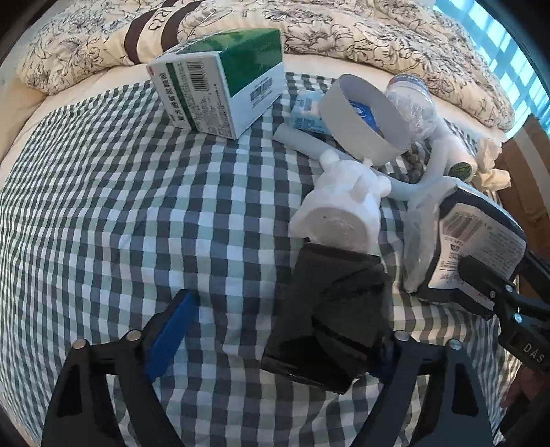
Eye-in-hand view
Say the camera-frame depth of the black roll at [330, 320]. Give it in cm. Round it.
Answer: about 8 cm
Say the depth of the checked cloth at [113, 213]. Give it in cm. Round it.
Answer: about 12 cm
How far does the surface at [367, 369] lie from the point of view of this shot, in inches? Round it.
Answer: about 3 in
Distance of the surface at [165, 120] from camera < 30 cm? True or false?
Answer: true
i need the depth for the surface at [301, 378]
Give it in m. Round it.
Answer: about 0.08 m
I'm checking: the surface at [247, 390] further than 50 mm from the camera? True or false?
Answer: true
